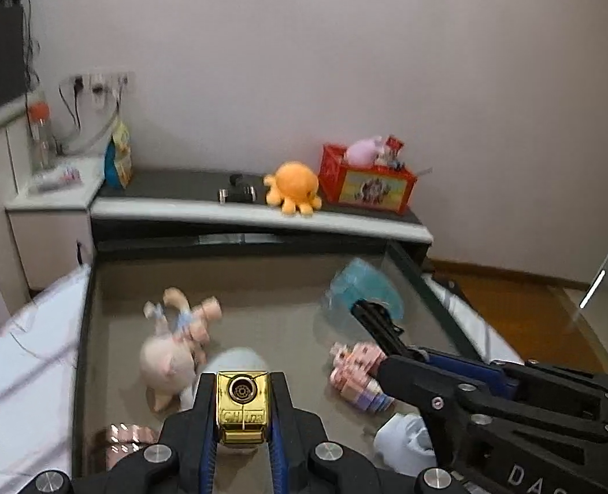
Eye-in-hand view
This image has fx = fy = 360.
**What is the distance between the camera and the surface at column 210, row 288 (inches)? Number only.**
11.9

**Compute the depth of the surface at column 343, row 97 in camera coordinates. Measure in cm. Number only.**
129.7

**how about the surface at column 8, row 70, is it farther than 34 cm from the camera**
Yep

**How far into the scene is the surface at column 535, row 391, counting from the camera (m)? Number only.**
0.134

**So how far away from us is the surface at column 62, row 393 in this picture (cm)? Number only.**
18.9

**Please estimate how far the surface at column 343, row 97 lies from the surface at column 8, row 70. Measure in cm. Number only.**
119.7

